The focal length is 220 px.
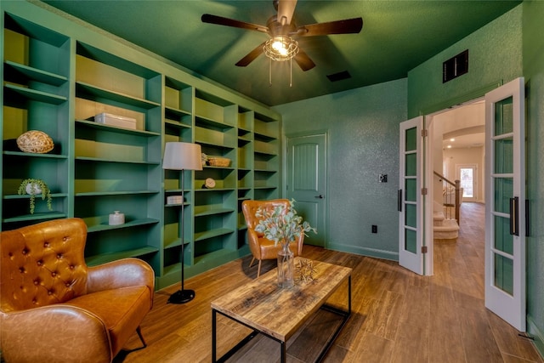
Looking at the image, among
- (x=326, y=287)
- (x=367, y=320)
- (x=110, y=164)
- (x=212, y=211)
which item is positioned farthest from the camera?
(x=212, y=211)

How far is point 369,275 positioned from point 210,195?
8.17 ft

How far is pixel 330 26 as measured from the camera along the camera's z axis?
1663 mm

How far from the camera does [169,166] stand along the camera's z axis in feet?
7.36

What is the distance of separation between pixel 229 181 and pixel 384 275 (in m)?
2.54

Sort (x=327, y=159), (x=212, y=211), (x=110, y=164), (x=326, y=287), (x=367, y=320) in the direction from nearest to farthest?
(x=326, y=287)
(x=367, y=320)
(x=110, y=164)
(x=212, y=211)
(x=327, y=159)

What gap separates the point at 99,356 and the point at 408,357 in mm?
1862

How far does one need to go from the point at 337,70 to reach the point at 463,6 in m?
1.40

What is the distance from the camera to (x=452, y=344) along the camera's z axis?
1.65 m

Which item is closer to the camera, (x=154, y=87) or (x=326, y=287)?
(x=326, y=287)

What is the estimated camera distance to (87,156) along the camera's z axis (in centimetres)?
223

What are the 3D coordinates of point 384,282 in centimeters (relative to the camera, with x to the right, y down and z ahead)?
(135, 121, 267)

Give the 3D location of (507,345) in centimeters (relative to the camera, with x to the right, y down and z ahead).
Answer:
(174, 122, 166)

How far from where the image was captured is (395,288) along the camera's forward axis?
8.27ft

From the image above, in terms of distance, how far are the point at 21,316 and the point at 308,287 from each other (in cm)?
158

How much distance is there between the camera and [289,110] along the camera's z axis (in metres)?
4.48

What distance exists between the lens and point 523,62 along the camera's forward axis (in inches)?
74.2

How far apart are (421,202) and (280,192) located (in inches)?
94.3

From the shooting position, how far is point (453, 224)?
4805 millimetres

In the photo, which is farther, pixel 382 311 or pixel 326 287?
pixel 382 311

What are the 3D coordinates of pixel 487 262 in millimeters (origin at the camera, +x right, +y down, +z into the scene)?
(2087, 782, 2160)

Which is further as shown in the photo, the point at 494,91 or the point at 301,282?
the point at 494,91

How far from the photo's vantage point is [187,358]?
153 cm
